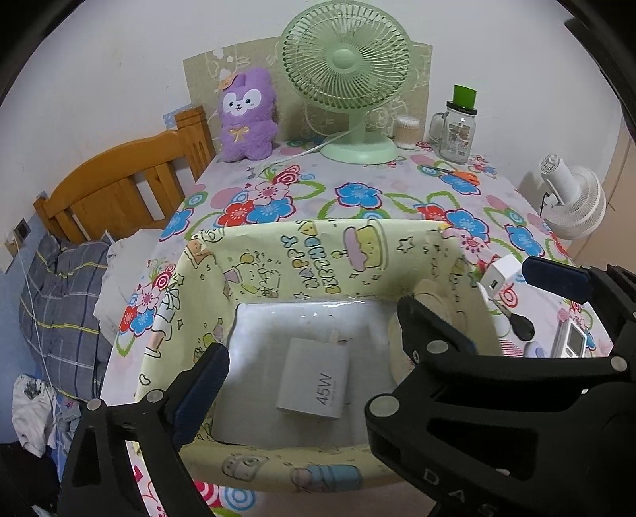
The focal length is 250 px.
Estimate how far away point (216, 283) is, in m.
0.185
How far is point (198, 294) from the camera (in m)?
0.162
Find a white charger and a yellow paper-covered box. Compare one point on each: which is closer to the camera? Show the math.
White charger: pixel (312, 380), depth ~ 16.1 cm
Yellow paper-covered box: pixel (302, 255), depth ~ 18.2 cm
Comparison: 16.1 < 18.2
Closer: white charger
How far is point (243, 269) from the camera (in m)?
0.193
